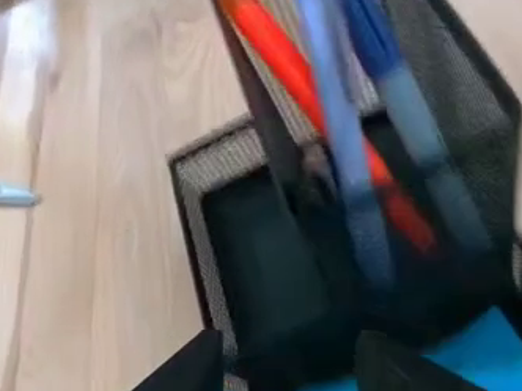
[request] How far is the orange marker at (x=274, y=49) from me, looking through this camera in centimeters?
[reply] Around 15.3 cm.
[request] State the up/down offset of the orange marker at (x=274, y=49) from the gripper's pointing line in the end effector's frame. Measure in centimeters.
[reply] Up 6.3 cm.
